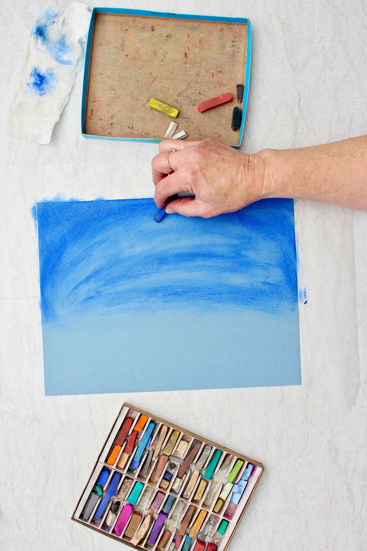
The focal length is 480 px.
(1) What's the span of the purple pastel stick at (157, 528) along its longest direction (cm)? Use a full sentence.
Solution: The longest side of the purple pastel stick at (157, 528) is approximately 4.2 centimetres.
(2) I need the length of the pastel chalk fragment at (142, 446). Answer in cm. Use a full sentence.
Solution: Based on the photo, the length of the pastel chalk fragment at (142, 446) is estimated at 6.2 centimetres.
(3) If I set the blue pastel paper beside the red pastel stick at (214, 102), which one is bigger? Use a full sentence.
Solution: Comparing the real dimensions of the blue pastel paper and the red pastel stick at (214, 102), the bigger is the blue pastel paper.
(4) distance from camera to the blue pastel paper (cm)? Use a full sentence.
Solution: Seen from the camera, the blue pastel paper lies at a depth of 58.5 centimetres.
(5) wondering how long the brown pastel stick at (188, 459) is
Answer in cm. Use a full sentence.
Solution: The longest measurement of the brown pastel stick at (188, 459) is around 5.0 centimetres.
